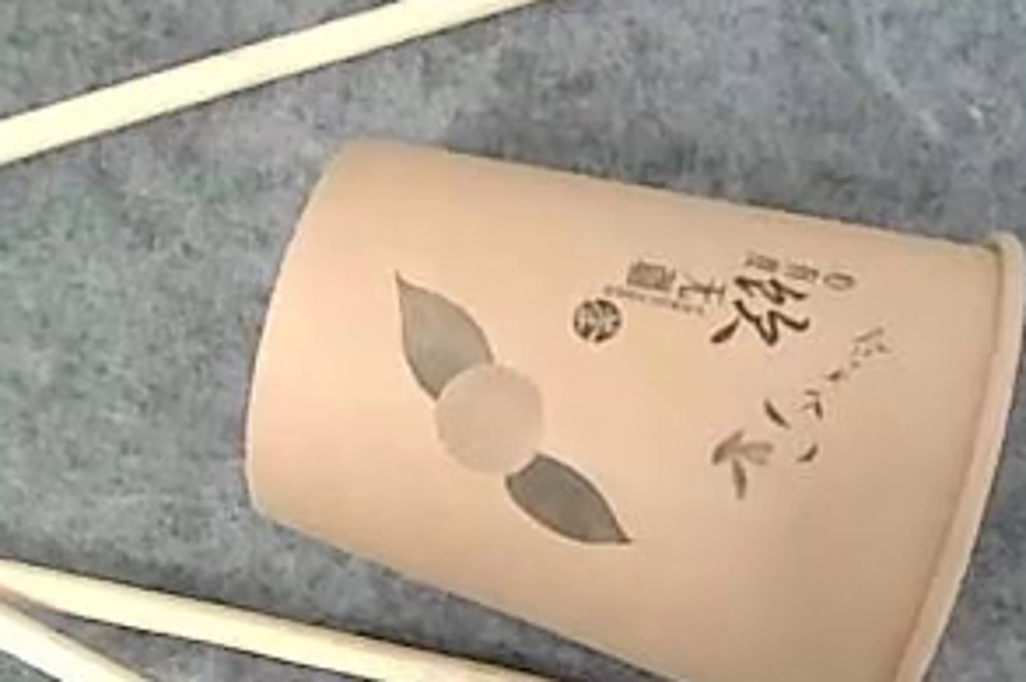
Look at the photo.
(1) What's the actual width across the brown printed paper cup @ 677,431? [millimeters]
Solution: 56 millimeters
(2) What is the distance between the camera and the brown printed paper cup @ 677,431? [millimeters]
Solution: 179 millimeters
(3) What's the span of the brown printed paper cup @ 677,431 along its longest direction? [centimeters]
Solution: 8.9 centimeters
